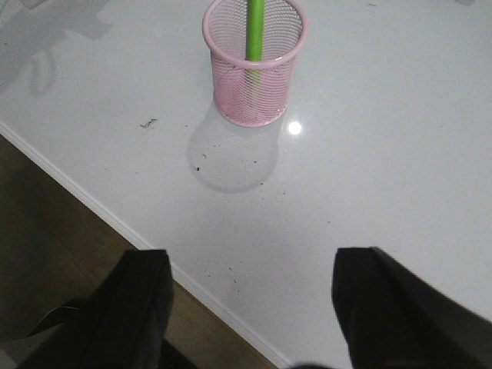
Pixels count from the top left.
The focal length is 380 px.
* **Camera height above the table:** 33.7 centimeters
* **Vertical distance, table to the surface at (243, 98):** 4.6 centimeters
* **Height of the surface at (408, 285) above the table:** 24.5 centimeters
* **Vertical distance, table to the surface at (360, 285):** 24.0 centimeters
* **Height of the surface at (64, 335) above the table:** 25.1 centimeters
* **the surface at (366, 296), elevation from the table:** 24.2 centimeters
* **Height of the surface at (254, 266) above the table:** 0.0 centimeters
